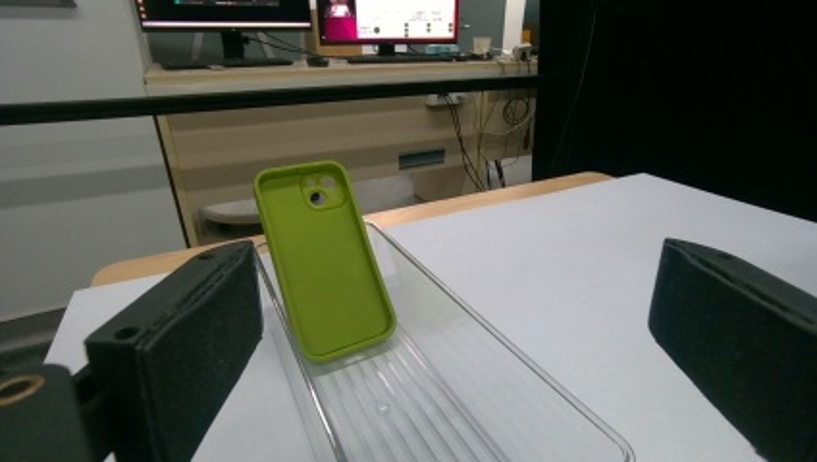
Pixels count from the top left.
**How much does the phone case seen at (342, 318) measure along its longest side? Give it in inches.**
6.0

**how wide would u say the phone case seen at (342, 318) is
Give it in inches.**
2.9

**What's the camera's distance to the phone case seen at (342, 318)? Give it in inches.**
12.2

